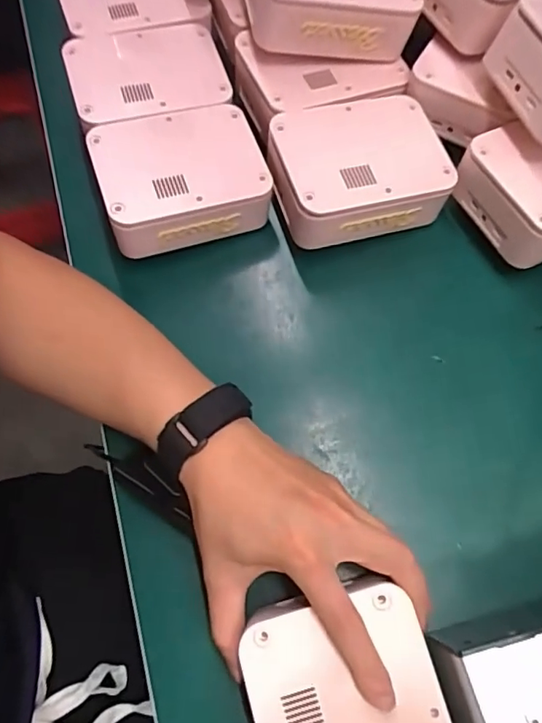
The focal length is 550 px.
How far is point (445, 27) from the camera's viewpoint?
413 mm

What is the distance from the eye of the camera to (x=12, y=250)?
38.5cm

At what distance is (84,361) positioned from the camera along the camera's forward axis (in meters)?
0.36

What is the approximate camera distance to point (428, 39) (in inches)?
17.63

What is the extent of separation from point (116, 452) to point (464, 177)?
1.067ft

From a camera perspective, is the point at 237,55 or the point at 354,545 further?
the point at 237,55

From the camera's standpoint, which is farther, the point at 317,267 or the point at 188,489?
the point at 317,267

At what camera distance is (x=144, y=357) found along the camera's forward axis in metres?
0.37

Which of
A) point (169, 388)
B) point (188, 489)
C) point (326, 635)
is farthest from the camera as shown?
point (169, 388)

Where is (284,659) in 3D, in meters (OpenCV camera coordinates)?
(0.007, 0.159, 0.292)

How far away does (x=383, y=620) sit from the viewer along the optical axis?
297 mm

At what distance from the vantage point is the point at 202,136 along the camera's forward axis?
432 mm

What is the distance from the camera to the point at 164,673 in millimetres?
365

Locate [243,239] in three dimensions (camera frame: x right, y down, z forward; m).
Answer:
(-0.023, -0.102, 0.456)

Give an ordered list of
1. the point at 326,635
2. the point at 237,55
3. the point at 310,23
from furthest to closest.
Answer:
1. the point at 237,55
2. the point at 310,23
3. the point at 326,635

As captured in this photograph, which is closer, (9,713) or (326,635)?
(326,635)

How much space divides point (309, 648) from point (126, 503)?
16.0 centimetres

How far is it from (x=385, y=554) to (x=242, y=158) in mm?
303

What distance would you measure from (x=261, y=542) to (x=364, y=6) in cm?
38.2

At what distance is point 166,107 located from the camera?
440 mm

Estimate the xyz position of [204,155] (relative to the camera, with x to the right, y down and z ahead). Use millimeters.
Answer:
(-51, -158, 419)

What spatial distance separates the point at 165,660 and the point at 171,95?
0.43 metres

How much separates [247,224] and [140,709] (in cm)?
38.9
